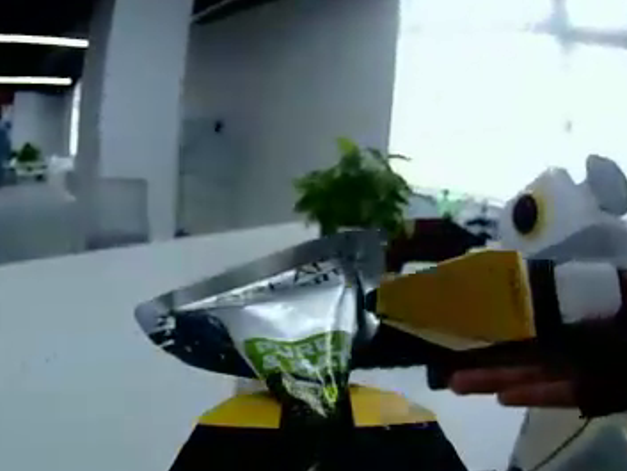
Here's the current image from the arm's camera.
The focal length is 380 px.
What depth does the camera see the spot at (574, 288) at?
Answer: About 0.4 ft from the camera.
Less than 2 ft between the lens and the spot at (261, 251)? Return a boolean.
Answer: False
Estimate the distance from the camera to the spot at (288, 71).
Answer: About 9.0 ft.
